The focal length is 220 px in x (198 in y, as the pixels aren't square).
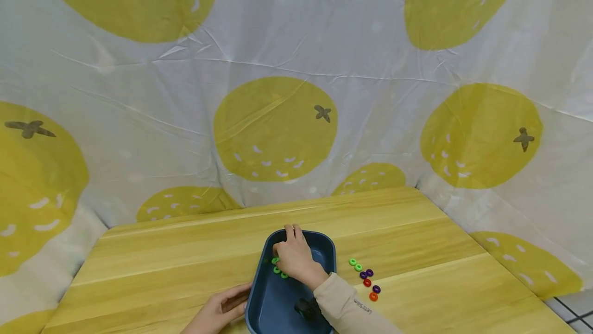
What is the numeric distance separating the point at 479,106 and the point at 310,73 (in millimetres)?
470

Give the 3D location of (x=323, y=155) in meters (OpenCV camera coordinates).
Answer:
(0.060, -0.039, 0.653)

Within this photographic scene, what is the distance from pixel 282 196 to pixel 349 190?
0.779 ft

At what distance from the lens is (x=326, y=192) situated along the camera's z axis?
75.1cm

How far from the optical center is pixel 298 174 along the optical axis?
0.67 meters

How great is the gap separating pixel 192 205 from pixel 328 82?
527 mm

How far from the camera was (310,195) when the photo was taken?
29.25 inches

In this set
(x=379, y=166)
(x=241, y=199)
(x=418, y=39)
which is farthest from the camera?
(x=379, y=166)

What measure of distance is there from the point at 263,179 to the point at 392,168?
449 mm

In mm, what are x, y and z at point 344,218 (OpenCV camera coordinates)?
(130, 177, 689)

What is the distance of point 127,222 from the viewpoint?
0.61 m

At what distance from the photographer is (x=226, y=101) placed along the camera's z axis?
46.7 cm

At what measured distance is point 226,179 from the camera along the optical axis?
1.999 feet

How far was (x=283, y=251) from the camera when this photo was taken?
0.45m

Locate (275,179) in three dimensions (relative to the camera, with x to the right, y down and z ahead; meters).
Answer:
(-0.083, 0.039, 0.653)

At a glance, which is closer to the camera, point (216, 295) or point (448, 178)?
point (216, 295)

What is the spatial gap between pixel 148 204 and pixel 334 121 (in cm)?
56.7

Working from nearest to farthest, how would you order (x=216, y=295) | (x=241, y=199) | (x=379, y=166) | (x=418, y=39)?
(x=216, y=295), (x=418, y=39), (x=241, y=199), (x=379, y=166)

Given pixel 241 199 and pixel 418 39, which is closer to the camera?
pixel 418 39

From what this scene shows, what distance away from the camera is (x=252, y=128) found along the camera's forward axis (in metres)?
0.53

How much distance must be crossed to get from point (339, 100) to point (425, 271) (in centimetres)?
52.0

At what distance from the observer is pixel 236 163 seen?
57.4 cm
